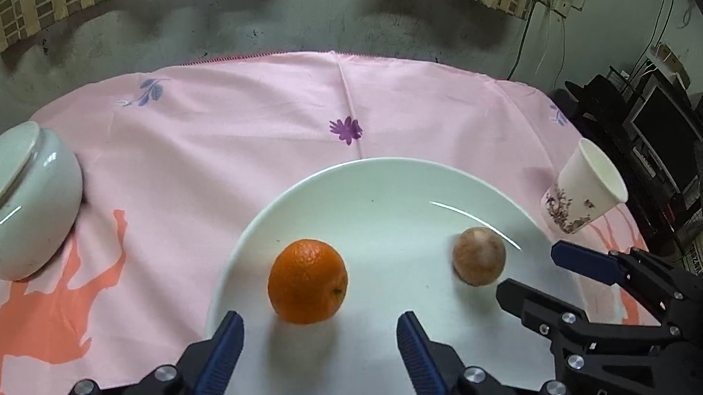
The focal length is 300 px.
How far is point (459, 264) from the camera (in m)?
0.18
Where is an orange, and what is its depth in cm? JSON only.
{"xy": [308, 281], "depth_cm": 14.3}
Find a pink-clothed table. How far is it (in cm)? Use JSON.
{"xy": [247, 96], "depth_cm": 27.2}
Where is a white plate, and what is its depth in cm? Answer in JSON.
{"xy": [416, 183], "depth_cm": 21.3}
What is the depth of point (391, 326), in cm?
17.4
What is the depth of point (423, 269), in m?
0.20
